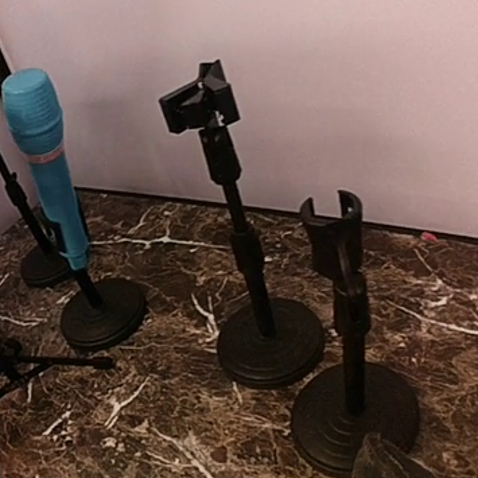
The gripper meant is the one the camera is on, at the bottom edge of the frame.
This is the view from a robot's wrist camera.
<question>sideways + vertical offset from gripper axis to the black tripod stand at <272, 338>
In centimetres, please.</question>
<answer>9 cm to the right; 19 cm down.</answer>
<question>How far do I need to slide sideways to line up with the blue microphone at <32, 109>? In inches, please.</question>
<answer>4 in to the left.</answer>
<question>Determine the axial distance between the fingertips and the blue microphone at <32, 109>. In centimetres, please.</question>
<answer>27 cm.</answer>
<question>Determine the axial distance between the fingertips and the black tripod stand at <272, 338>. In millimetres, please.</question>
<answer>291 mm.</answer>
